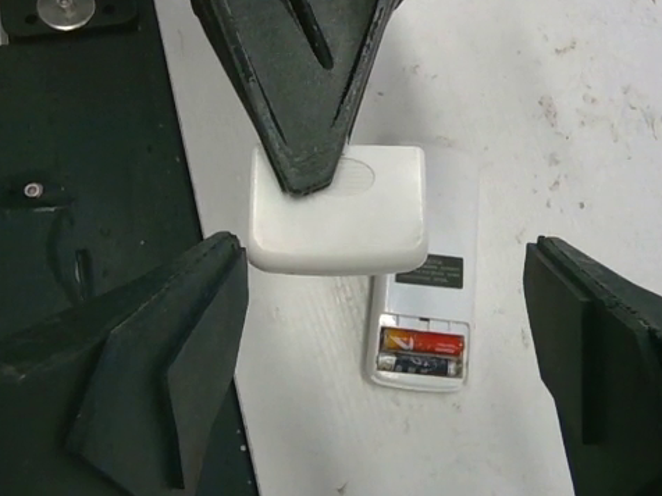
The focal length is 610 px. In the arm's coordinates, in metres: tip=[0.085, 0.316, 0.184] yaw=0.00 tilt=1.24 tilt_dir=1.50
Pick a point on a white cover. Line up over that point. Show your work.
White cover: pixel (338, 213)
Going straight down, the gripper lands at: (375, 258)
Error right in the picture ≈ -0.010 m
Error up in the picture ≈ 0.012 m
Picture right, in the arm's axes = (cos(yaw), sin(yaw)) = (cos(0.00), sin(0.00)) = (1.000, 0.000)
Picture up, in the arm's axes = (-sin(yaw), cos(yaw)) = (0.000, 1.000)
Move = error right × picture right + error up × picture up = -0.010 × (1.000, 0.000) + 0.012 × (0.000, 1.000) = (-0.010, 0.012) m
Goal = tip + move = (0.085, 0.316) + (-0.010, 0.012) = (0.075, 0.328) m
Distance to move = √((-0.010)² + 0.012²) = 0.016 m
Lined up before moving (within 0.02 m)? 0.016 < 0.02, so yes
